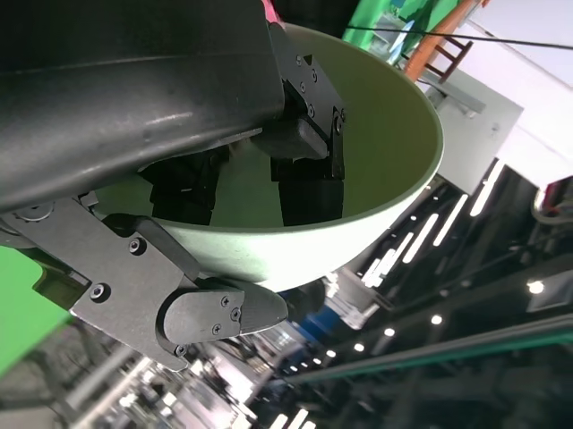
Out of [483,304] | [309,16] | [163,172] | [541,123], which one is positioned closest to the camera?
[163,172]

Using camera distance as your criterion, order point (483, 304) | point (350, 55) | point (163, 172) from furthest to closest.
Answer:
1. point (483, 304)
2. point (350, 55)
3. point (163, 172)

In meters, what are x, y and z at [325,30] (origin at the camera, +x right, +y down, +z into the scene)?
(0.070, -0.396, 0.743)

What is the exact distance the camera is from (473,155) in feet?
4.037

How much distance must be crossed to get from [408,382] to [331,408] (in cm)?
187.3

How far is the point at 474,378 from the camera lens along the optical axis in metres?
3.911

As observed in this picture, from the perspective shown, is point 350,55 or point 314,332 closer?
point 350,55

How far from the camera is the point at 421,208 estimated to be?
6059 millimetres

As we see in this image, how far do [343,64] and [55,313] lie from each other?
63.7 cm

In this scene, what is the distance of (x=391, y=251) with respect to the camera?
6.219 m

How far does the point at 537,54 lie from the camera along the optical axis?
4.366ft

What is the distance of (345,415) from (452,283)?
2.738m

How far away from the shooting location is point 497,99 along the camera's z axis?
127.3 centimetres

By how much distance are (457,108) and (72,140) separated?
4.562ft

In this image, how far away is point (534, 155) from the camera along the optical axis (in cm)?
199.5

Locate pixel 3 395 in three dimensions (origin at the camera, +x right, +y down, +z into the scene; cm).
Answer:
(-248.1, 154.5, 296.4)

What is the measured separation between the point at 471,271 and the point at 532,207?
1.152m

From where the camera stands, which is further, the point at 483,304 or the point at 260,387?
the point at 260,387

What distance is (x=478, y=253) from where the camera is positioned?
5024 millimetres

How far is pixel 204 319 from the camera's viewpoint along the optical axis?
100 millimetres

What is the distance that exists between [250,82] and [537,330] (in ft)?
13.227

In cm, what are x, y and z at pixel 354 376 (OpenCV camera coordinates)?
(105.4, 273.5, 589.0)
